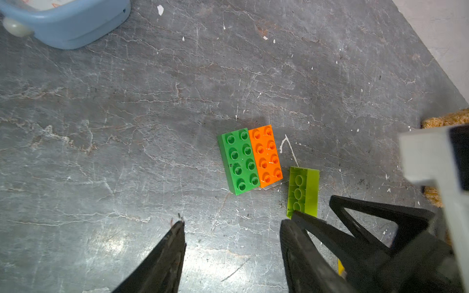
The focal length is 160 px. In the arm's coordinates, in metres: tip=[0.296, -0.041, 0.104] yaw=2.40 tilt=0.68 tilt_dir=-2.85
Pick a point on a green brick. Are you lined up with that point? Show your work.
Green brick: pixel (233, 141)
Going straight down, the gripper lands at: (202, 197)
Gap right in the image ≈ 0.027 m
Gap up in the image ≈ 0.056 m
Image right, in the arm's axes = (cos(yaw), sin(yaw)) = (cos(2.40), sin(2.40)) = (-0.737, 0.675)
Image up, in the arm's axes = (-sin(yaw), cos(yaw)) = (-0.675, -0.737)
Move = gap right · image right + gap up · image up = 0.027 · (-0.737, 0.675) + 0.056 · (-0.675, -0.737) = (-0.058, -0.023) m
New position = tip + move = (0.296, -0.041) + (-0.058, -0.023) = (0.238, -0.064) m
Distance to move = √((-0.058)² + (-0.023)²) = 0.062 m
Lined up (within 0.02 m)? 0.062 ≥ 0.02, so no
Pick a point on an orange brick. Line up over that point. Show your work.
Orange brick: pixel (261, 135)
Going straight down, the gripper lands at: (202, 197)
Gap right in the image ≈ 0.062 m
Gap up in the image ≈ 0.064 m
Image right, in the arm's axes = (cos(yaw), sin(yaw)) = (cos(2.40), sin(2.40)) = (-0.737, 0.675)
Image up, in the arm's axes = (-sin(yaw), cos(yaw)) = (-0.675, -0.737)
Move = gap right · image right + gap up · image up = 0.062 · (-0.737, 0.675) + 0.064 · (-0.675, -0.737) = (-0.089, -0.005) m
New position = tip + move = (0.296, -0.041) + (-0.089, -0.005) = (0.207, -0.046) m
Distance to move = √((-0.089)² + (-0.005)²) = 0.089 m
Lined up to begin with (within 0.02 m)? 0.089 ≥ 0.02, so no
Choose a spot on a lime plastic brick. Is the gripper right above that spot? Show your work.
Lime plastic brick: pixel (303, 185)
Going straight down, the gripper lands at: (202, 197)
Gap right in the image ≈ 0.120 m
Gap up in the image ≈ 0.008 m
Image right, in the arm's axes = (cos(yaw), sin(yaw)) = (cos(2.40), sin(2.40)) = (-0.737, 0.675)
Image up, in the arm's axes = (-sin(yaw), cos(yaw)) = (-0.675, -0.737)
Move = gap right · image right + gap up · image up = 0.120 · (-0.737, 0.675) + 0.008 · (-0.675, -0.737) = (-0.094, 0.075) m
New position = tip + move = (0.296, -0.041) + (-0.094, 0.075) = (0.202, 0.034) m
Distance to move = √((-0.094)² + 0.075²) = 0.120 m
Lined up (within 0.02 m)? 0.120 ≥ 0.02, so no
